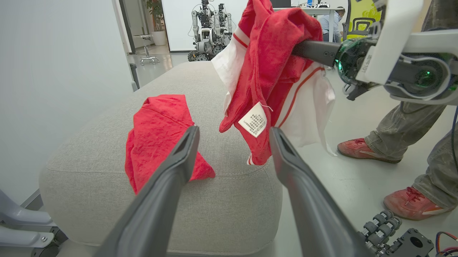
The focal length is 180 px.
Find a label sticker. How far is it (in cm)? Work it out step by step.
Location: (253, 121)
Opposite edges: (246, 130), (264, 112)
Span in pixels = √((264 − 246)² + (130 − 112)²) = 25 px
Real span ≈ 2.5 cm
Depth = focal length × real span ÷ span in pixels = 180 × 2.5 ÷ 25 = 18.0 cm
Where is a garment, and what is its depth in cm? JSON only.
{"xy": [162, 120], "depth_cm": 31.7}
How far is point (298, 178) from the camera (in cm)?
6.5
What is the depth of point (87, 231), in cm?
38.8
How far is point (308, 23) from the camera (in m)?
0.172
